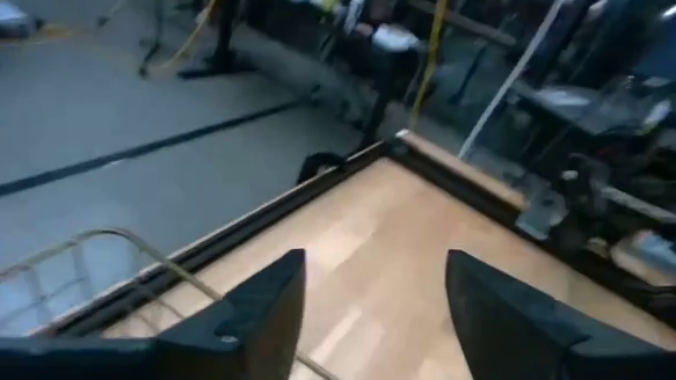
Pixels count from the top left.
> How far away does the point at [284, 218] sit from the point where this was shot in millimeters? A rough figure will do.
511 millimeters.
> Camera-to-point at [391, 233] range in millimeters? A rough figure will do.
559 millimeters.
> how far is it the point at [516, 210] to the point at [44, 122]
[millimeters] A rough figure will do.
1906 millimeters.
